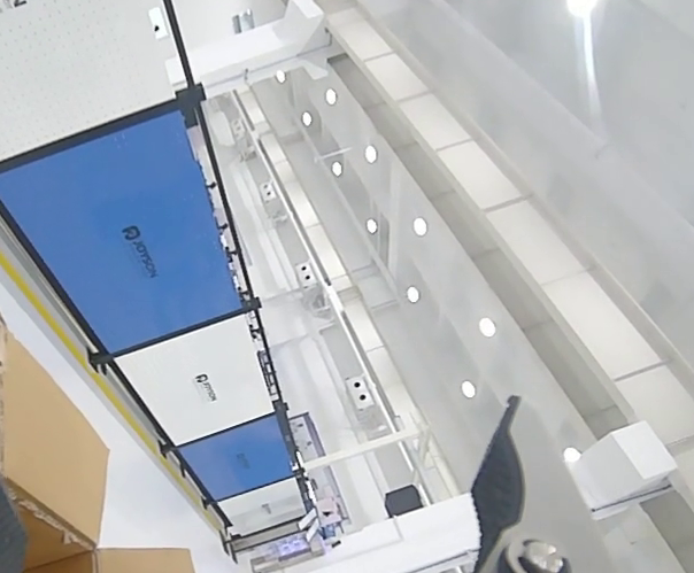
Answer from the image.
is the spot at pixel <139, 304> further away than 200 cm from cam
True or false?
true

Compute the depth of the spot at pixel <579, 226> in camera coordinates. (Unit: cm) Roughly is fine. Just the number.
677

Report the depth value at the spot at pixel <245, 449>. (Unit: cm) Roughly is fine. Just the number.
500

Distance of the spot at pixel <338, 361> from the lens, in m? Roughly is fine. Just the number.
7.96

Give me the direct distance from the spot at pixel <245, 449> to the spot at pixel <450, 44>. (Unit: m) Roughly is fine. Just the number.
5.52

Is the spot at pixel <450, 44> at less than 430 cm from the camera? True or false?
false

